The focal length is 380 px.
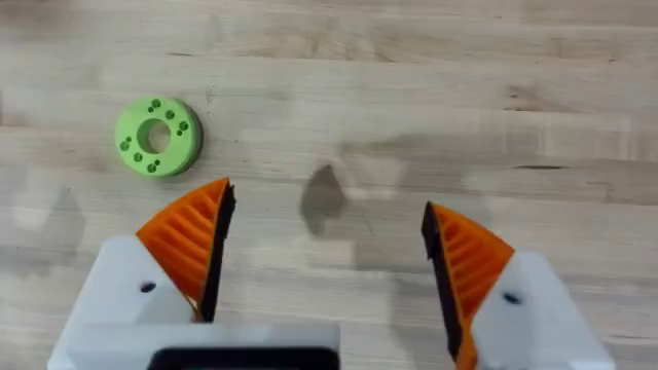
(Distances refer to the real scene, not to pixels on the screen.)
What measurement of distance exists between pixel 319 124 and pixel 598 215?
0.31 meters

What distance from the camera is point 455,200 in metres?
0.41

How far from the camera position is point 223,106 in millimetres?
419

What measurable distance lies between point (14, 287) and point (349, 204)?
404mm

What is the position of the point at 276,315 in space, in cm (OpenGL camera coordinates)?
(-6.4, -15.2, -42.1)

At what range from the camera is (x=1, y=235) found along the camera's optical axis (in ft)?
1.44

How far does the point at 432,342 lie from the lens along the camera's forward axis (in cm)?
41.1

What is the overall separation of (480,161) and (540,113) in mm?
80

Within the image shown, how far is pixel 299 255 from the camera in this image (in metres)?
0.42

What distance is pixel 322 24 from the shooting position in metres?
0.41

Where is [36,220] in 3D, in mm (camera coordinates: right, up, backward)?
(-345, -47, -436)

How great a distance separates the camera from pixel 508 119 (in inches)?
15.72

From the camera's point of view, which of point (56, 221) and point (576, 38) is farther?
point (56, 221)

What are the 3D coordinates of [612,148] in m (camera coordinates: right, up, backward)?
(0.292, 0.033, -0.393)

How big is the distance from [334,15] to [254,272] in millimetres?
297

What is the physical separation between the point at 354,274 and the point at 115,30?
1.262 feet

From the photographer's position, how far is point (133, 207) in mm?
429

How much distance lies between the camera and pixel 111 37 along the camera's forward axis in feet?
1.40

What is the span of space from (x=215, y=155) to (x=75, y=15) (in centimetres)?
22.7

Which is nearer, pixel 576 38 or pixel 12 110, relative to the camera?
pixel 576 38
